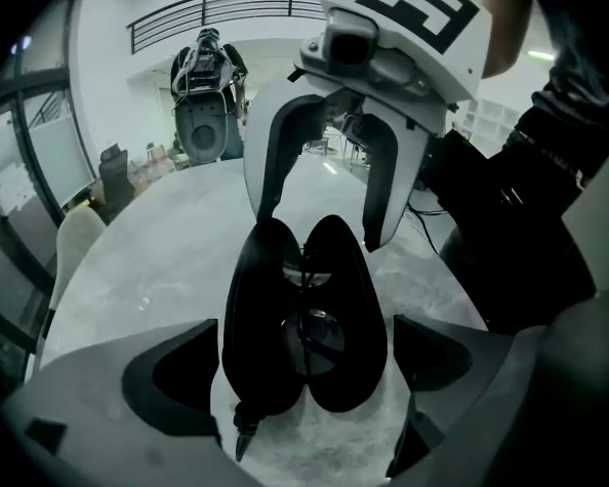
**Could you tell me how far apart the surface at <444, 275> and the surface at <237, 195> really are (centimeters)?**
Approximately 36.5cm.

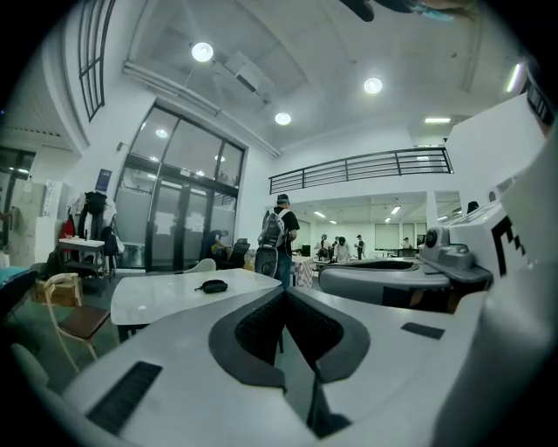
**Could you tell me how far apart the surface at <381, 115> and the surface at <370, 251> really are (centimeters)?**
Approximately 581.3cm.

